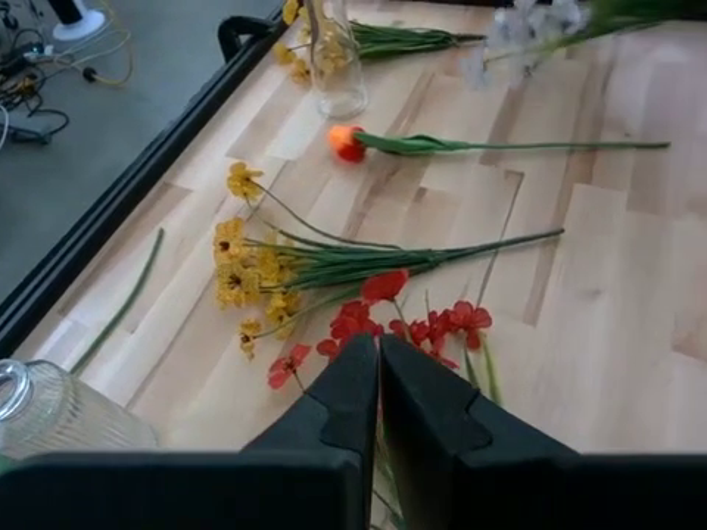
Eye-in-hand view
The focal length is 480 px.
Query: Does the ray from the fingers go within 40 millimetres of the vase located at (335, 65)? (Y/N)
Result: N
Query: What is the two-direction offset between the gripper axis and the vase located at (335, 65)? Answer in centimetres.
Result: It's 1.1 centimetres left and 8.5 centimetres up in the gripper's frame.
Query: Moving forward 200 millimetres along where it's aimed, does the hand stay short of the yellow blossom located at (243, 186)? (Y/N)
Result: Y
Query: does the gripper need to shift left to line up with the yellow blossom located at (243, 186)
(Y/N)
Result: Y
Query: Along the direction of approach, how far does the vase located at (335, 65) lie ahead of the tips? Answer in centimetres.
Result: 43.7 centimetres from the fingertips.
